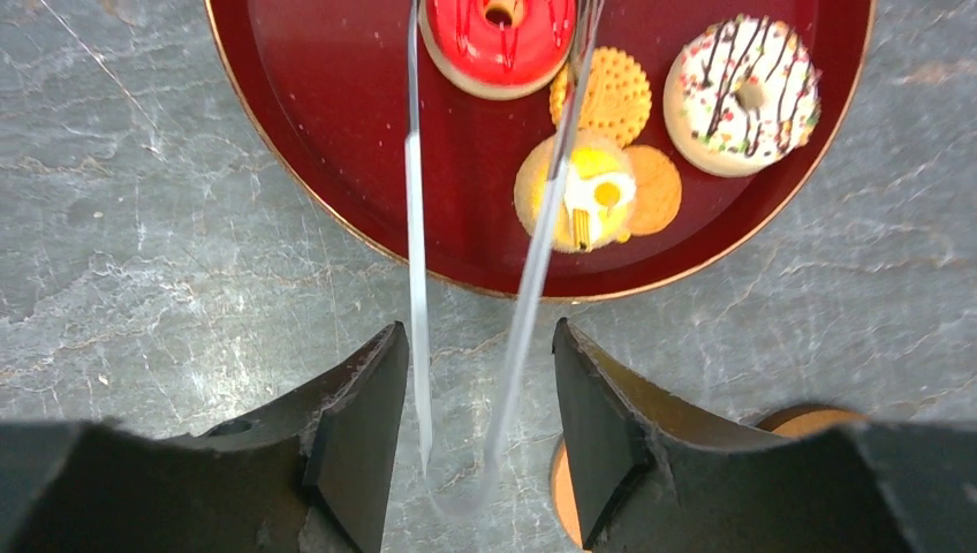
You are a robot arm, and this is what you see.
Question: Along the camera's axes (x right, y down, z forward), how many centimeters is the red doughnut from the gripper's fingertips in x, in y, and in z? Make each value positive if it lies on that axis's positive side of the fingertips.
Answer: (0.6, -11.3, 5.2)

